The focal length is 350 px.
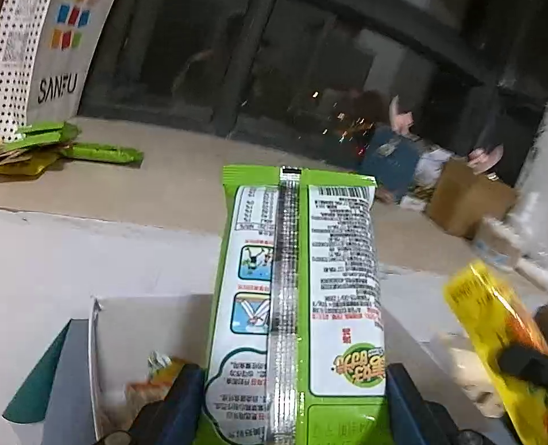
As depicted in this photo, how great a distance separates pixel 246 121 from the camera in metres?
0.896

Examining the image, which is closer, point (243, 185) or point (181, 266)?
point (243, 185)

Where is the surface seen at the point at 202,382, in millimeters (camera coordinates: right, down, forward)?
(-25, 53, 108)

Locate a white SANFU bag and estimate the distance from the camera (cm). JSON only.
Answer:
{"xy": [72, 25], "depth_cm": 53.8}

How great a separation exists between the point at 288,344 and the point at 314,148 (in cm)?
88.6

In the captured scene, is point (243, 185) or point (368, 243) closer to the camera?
point (368, 243)

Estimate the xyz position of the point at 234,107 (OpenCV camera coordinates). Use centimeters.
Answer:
(-9.9, -29.1, 85.1)

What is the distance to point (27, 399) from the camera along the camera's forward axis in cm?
38.4

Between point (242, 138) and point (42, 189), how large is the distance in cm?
59.7

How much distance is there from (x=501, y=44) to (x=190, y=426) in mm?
1252

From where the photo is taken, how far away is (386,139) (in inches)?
33.92

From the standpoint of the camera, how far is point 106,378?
0.279 m

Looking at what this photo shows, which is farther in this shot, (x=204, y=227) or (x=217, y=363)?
(x=204, y=227)

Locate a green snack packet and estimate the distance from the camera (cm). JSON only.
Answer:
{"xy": [296, 318], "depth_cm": 12.0}

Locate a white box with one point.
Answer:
(100, 341)

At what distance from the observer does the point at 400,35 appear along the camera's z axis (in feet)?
2.714

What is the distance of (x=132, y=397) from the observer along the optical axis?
217 millimetres

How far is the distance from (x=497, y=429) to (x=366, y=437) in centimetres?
45.1

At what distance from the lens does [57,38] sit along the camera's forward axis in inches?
19.80

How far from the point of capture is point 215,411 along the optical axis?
0.331ft
